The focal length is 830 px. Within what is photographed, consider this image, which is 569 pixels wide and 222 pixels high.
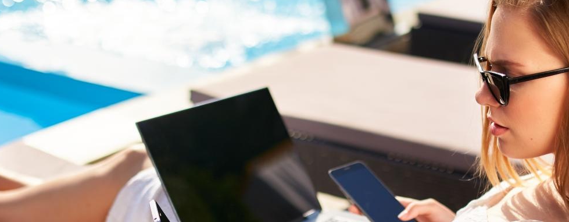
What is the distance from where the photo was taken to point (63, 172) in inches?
115

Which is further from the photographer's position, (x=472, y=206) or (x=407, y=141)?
(x=407, y=141)

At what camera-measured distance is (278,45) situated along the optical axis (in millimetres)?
7092

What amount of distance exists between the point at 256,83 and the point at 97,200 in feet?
4.79

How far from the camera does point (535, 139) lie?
1496 mm

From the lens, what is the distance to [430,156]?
2.84 meters

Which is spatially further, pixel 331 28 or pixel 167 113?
pixel 331 28

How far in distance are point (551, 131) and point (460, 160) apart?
4.23ft

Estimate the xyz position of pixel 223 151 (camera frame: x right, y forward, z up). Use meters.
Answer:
(-0.16, 2.16, -0.11)

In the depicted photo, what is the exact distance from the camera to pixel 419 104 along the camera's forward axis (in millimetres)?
3352

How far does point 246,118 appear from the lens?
2238 millimetres

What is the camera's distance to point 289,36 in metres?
7.37

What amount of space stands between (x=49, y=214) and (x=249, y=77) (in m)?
1.54

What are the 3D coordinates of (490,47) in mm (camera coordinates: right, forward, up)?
(384, 1549, 118)

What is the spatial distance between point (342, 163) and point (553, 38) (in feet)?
5.48

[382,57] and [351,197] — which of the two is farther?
[382,57]

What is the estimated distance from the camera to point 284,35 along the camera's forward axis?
24.3ft

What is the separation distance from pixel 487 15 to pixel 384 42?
3597mm

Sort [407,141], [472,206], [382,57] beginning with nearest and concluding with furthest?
1. [472,206]
2. [407,141]
3. [382,57]

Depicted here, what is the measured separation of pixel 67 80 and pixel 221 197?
143 inches

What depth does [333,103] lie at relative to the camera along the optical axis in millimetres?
3358

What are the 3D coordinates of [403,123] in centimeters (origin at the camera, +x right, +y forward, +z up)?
(44, 308, -5)

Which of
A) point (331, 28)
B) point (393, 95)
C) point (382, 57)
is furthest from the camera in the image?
point (331, 28)
